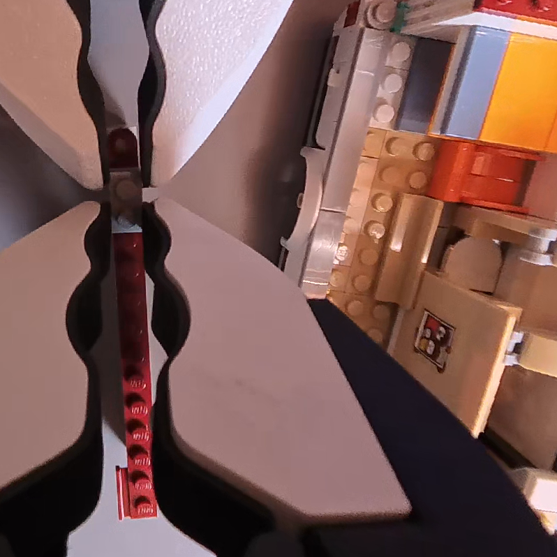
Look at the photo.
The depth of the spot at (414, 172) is 17 cm.
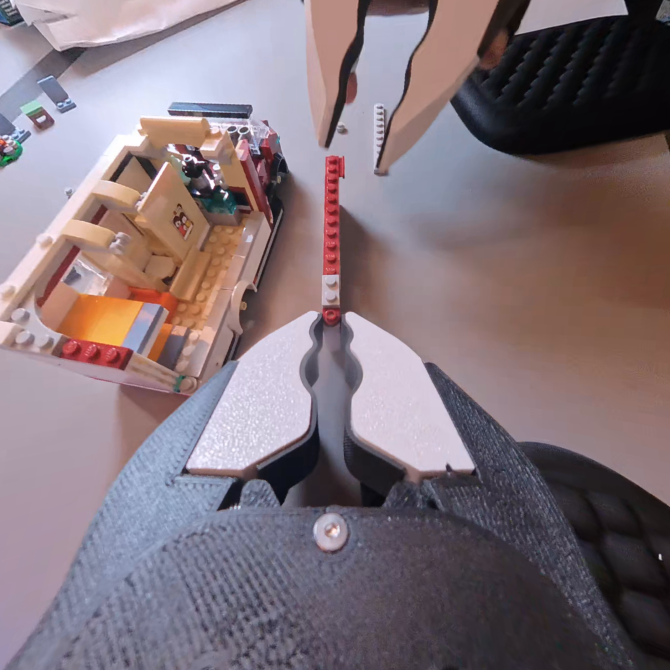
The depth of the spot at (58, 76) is 31 cm.
